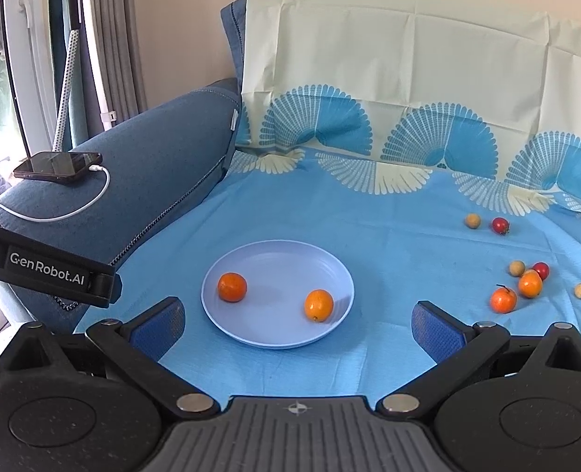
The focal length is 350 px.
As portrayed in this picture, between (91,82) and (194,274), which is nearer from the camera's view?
(194,274)

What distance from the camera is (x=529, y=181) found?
66.0 centimetres

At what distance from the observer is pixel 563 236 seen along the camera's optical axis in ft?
1.67

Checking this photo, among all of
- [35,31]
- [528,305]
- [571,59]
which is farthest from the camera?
[35,31]

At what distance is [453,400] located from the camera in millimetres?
56

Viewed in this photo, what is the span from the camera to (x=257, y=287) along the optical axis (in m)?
0.47

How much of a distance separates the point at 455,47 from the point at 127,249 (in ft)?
2.44

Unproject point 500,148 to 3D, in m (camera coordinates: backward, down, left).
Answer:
(-0.663, -0.192, -0.469)

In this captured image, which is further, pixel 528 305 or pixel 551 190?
pixel 551 190

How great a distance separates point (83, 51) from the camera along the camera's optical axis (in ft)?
2.41

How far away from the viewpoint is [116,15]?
0.84 m

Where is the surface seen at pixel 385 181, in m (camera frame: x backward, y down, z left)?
(-0.703, -0.113, -0.196)

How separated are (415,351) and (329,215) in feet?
1.02

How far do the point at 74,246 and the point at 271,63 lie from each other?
0.58 m

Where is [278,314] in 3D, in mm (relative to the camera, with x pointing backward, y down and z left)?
(-433, 99, 16)

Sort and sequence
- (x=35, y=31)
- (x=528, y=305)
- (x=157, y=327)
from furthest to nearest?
(x=35, y=31)
(x=528, y=305)
(x=157, y=327)

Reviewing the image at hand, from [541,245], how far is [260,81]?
0.69m

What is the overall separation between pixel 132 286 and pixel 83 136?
2.272 feet

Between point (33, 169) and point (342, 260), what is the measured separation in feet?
1.64

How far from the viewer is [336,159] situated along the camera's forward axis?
764mm

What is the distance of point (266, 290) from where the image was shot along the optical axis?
466 millimetres

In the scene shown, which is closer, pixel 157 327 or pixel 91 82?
pixel 157 327

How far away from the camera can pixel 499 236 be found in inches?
21.55
